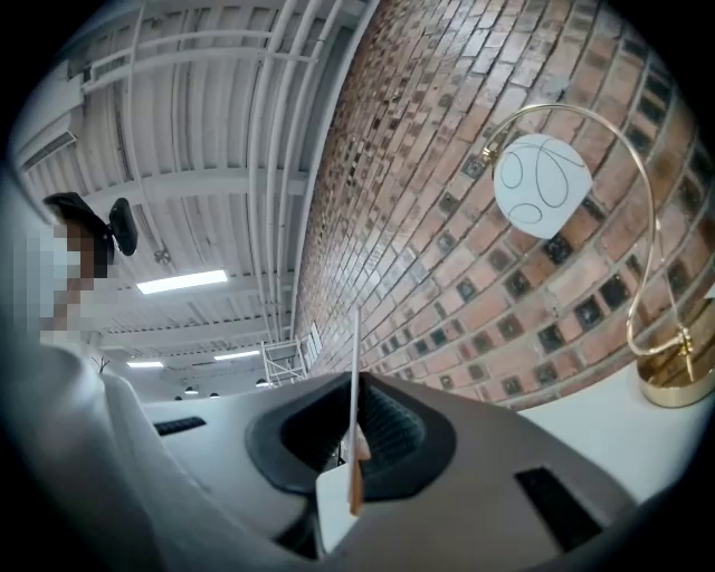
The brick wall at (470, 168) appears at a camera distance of 29 cm.
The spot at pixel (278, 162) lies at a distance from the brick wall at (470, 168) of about 149 cm.
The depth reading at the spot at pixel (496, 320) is 29 cm.
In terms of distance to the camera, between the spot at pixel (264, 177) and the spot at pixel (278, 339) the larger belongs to the spot at pixel (278, 339).
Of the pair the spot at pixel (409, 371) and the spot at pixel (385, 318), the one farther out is the spot at pixel (385, 318).
